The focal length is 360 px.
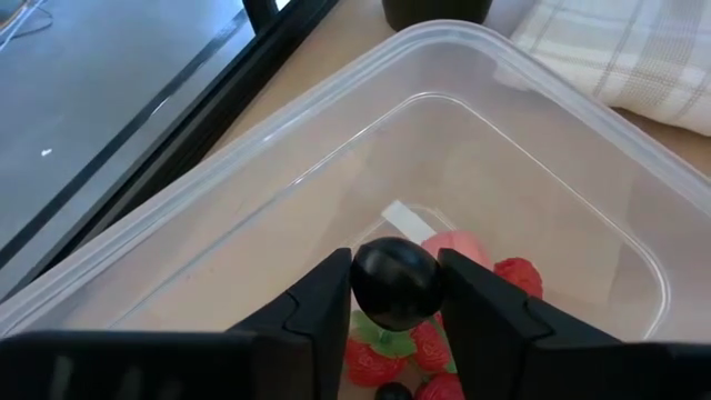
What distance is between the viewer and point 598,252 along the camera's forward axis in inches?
7.16

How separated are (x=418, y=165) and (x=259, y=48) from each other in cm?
15.2

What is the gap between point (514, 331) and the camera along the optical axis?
0.061 m

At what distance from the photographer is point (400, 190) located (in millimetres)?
217

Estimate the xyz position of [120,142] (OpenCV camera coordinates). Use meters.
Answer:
(-0.976, -0.248, 1.460)

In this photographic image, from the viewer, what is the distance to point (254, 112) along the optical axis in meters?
0.257

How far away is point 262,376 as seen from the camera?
3.8cm

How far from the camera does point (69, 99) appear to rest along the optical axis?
1.652m

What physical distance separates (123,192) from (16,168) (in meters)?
1.780

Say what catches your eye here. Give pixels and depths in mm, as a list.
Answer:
- dark round berry (397, 277): 89 mm

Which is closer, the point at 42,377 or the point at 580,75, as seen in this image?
the point at 42,377

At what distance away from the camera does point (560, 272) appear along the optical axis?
0.179m

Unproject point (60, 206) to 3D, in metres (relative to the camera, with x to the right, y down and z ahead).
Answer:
(-1.113, 0.010, 1.327)

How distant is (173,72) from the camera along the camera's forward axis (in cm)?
165.2

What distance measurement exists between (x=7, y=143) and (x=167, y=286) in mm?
1989

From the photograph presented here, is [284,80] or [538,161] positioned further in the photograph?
[284,80]

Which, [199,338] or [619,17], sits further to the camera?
[619,17]

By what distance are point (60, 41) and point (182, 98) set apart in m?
1.006
